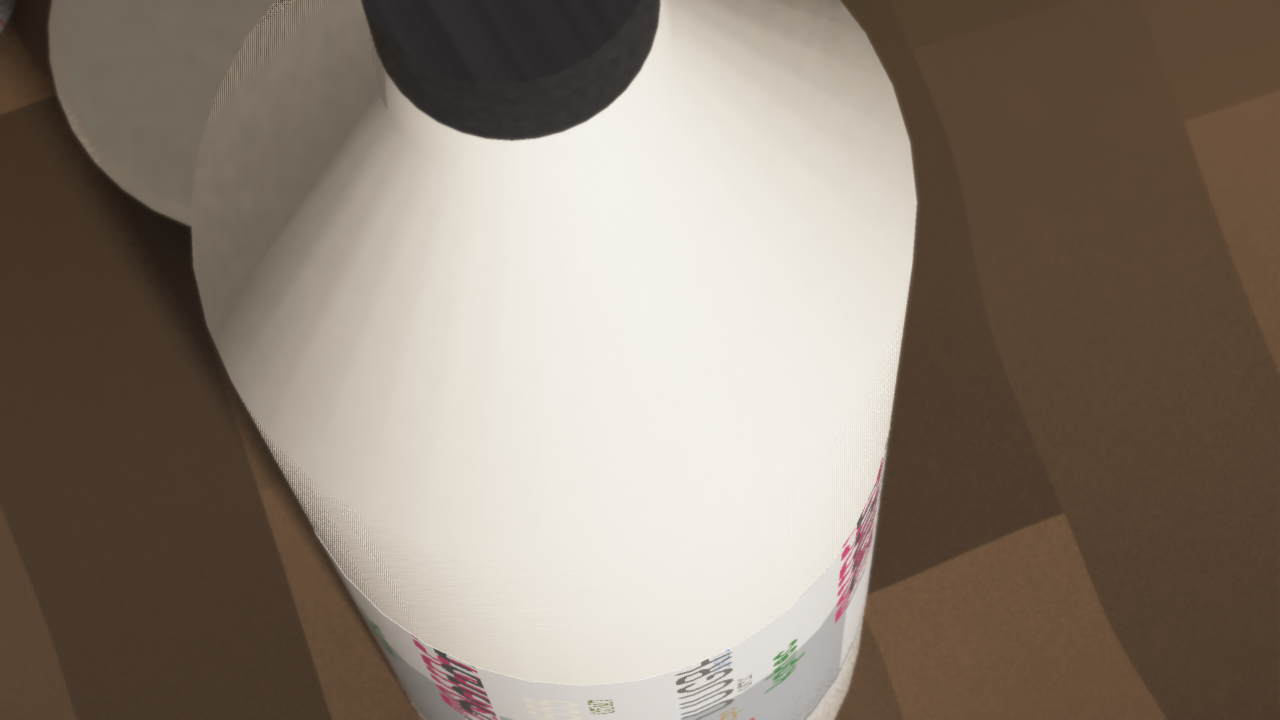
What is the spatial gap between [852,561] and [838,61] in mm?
119

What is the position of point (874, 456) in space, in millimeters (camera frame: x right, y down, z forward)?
(32, 13, 443)

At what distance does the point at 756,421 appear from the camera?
14.86 inches

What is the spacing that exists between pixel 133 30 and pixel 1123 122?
19.6 cm

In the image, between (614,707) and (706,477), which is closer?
(706,477)

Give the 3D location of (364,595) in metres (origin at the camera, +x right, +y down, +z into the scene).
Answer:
(-0.039, 0.033, 0.463)

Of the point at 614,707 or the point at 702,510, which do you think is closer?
the point at 702,510

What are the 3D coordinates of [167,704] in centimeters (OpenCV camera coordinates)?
(-8.9, 6.5, 61.7)

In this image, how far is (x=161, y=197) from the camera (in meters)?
0.619

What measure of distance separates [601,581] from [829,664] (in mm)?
151

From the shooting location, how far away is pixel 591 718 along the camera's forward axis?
0.482 metres

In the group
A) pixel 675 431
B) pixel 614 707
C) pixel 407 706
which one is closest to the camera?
pixel 675 431

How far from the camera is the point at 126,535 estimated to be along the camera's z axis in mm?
627

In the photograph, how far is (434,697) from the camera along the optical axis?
0.515m

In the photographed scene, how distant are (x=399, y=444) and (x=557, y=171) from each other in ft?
0.163

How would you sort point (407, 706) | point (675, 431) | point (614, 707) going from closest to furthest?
point (675, 431) → point (614, 707) → point (407, 706)

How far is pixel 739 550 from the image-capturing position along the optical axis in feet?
1.330

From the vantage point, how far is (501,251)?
1.143ft

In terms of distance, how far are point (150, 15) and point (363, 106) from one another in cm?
31.1

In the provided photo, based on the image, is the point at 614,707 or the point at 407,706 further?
the point at 407,706

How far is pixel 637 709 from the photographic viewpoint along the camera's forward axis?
0.478m

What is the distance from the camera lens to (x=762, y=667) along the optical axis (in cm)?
48.6

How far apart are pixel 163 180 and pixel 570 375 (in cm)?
28.3
